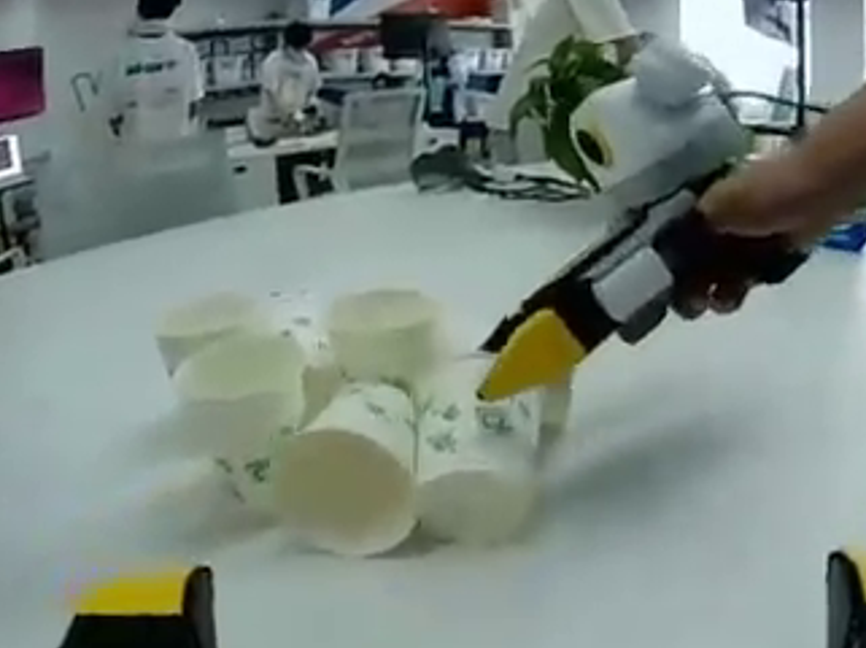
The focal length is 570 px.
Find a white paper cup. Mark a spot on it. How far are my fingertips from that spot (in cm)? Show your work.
Where the fingertips would meet: at (507, 522), depth ~ 12.4 cm
White paper cup: at (384, 330), depth ~ 31.6 cm
Forward = object depth - fingertip depth = 31.6 - 12.4 = 19.2 cm
Right of the fingertips ~ -7.3 cm
Down from the fingertips ~ -3.4 cm
Straight-line distance = sqrt(forward**2 + right**2 + down**2) = sqrt(19.2**2 + (-7.3)**2 + (-3.4)**2) = 20.8 cm
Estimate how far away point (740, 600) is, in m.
0.226
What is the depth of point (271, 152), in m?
2.688
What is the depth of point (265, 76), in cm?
362.6
